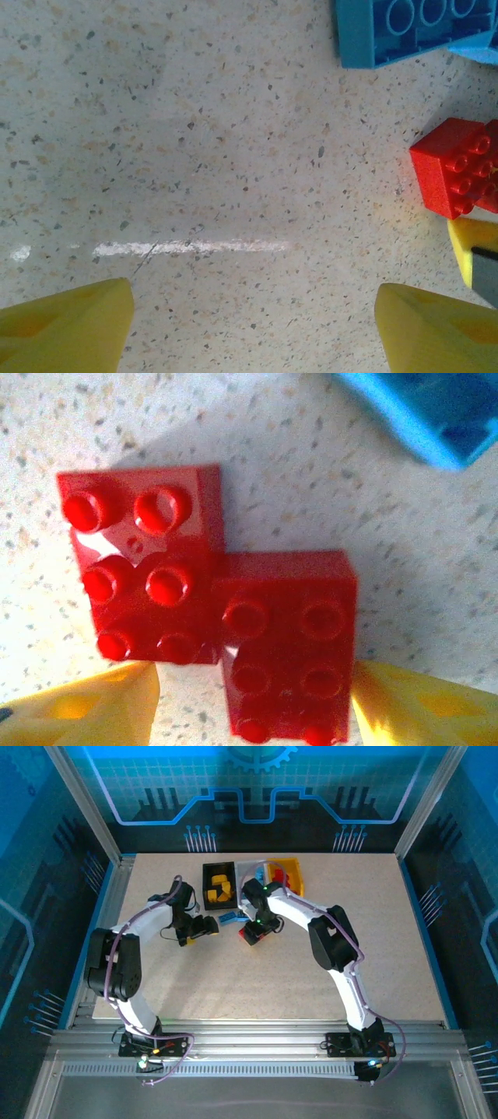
Q1. Which way and how far, horizontally and vertically, to line the fingers up with the blue brick at pixel (420, 413)?
A1. 2.6 cm right, 7.2 cm up

Q2. I want to know how far the blue brick at pixel (420, 413) is from the camera.
A2. 4.8 cm

